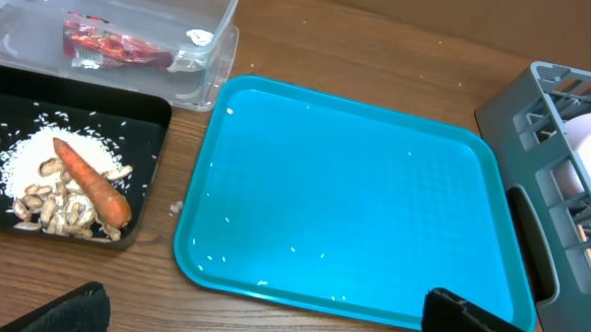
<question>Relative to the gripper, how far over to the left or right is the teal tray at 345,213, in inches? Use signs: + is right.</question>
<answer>3.8</answer>
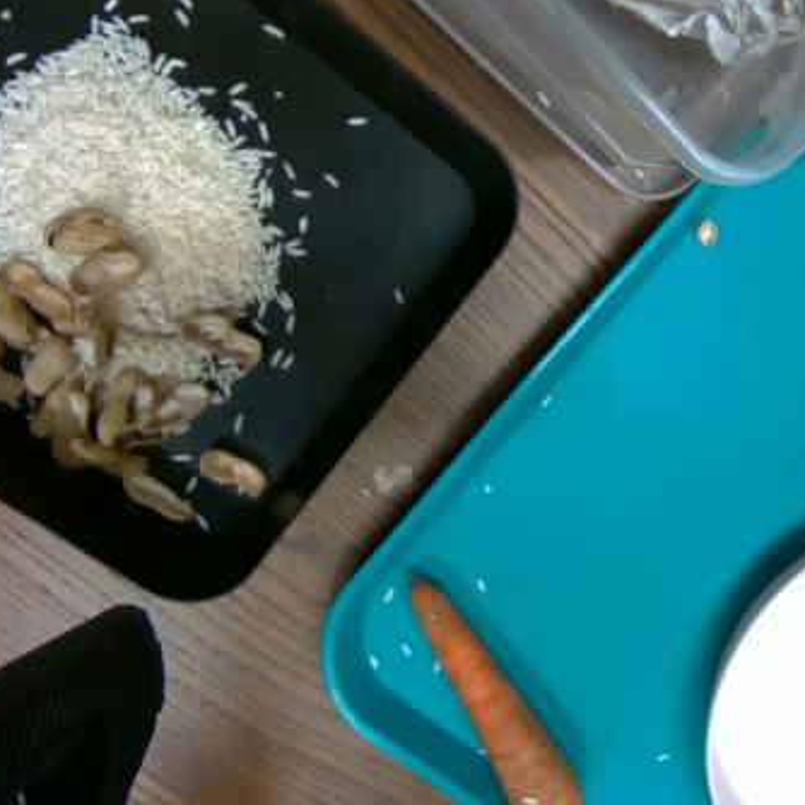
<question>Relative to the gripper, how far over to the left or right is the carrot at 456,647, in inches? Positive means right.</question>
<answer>-0.8</answer>
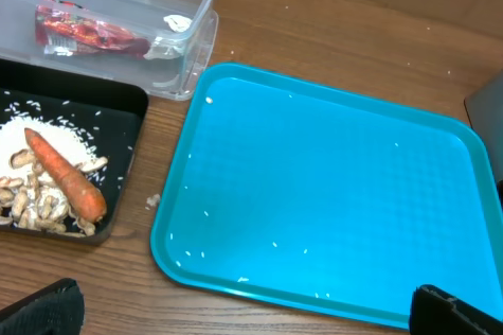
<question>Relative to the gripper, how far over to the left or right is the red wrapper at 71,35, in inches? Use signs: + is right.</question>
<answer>-8.6</answer>
